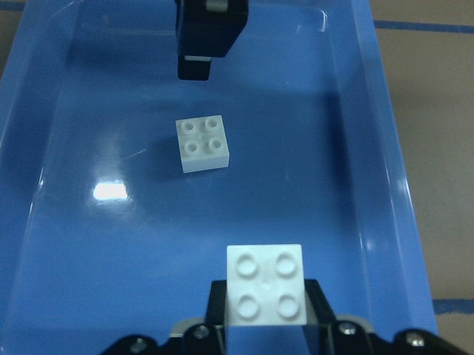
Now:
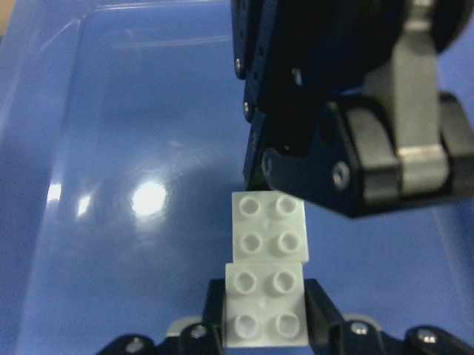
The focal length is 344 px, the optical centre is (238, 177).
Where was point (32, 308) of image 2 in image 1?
[40, 188]
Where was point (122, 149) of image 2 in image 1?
[108, 90]
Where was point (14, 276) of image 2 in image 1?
[28, 165]
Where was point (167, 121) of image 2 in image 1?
[141, 75]
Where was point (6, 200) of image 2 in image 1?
[26, 113]
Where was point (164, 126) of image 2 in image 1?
[139, 77]
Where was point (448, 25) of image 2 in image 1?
moved
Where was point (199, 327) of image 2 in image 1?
on the gripper
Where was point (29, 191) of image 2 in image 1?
[41, 111]
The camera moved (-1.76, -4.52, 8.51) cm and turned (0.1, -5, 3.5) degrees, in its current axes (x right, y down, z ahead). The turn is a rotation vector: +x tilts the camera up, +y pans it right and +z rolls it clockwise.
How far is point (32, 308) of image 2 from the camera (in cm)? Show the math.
Match in image 1: (40, 188)
Lens distortion: small
Without the rotation = (40, 188) rotated by (-0.1, 5, -3.5) degrees = (79, 199)
Shift in y = 199 − 308 = -109 px
Pixels from centre = 199 − 177 = 22 px
Depth = (focal length × move down − pixels from centre × move ahead) / shift = (344 × (-4.52) − 22 × 8.51) / (-109) = (-1554.88 − 187.22) / (-109) = -1742.1 / (-109) = 16.0 cm
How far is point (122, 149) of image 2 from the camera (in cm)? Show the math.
Match in image 1: (108, 90)
Lens distortion: small
Without the rotation = (108, 90) rotated by (-0.1, 5, -3.5) degrees = (136, 100)
Shift in y = 100 − 149 = -49 px
Pixels from centre = 100 − 177 = -77 px
Depth = (focal length × move down − pixels from centre × move ahead) / shift = (344 × (-4.52) − (-77) × 8.51) / (-49) = (-1554.88 − (-655.27)) / (-49) = -899.61 / (-49) = 18.4 cm
